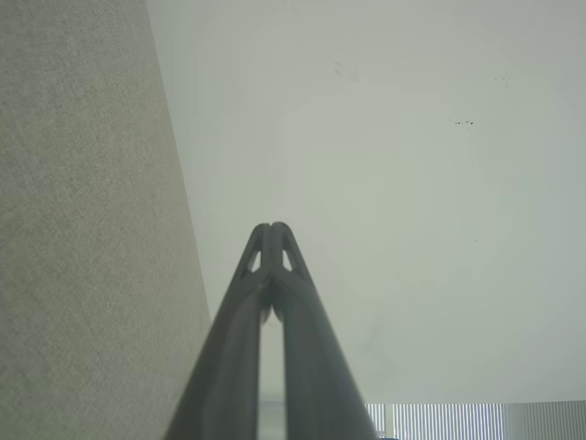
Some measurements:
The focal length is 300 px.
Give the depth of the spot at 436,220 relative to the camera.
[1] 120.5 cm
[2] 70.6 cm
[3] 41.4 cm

2

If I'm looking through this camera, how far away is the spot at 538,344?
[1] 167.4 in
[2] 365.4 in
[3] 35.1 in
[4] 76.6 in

3

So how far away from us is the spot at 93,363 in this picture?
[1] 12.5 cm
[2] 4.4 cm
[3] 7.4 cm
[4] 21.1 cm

4

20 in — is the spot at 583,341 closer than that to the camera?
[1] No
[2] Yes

1

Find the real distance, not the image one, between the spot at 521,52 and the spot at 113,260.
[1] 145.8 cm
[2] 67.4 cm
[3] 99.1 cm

2

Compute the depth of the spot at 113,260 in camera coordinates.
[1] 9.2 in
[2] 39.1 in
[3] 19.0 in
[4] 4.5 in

1

